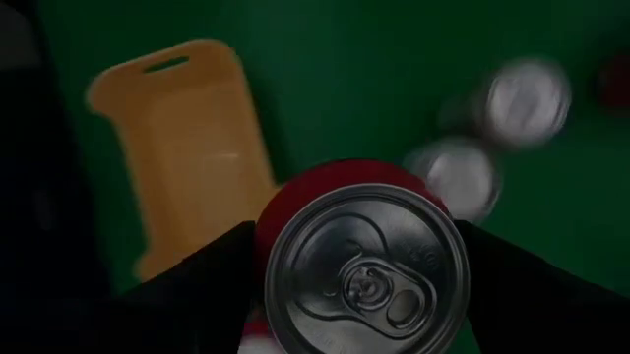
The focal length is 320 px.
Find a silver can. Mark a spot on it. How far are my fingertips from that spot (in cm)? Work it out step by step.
Where the fingertips would meet: pixel (346, 233), depth ~ 10.9 cm
Silver can: pixel (522, 103), depth ~ 22.6 cm
Ahead = object depth - fingertip depth = 22.6 - 10.9 = 11.7 cm
Right of the fingertips ~ 13.8 cm
Down from the fingertips ~ -7.2 cm
Total distance = sqrt(ahead**2 + right**2 + down**2) = sqrt(11.7**2 + 13.8**2 + (-7.2)**2) = 19.5 cm
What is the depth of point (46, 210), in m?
0.357
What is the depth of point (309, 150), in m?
0.366
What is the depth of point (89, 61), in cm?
38.1
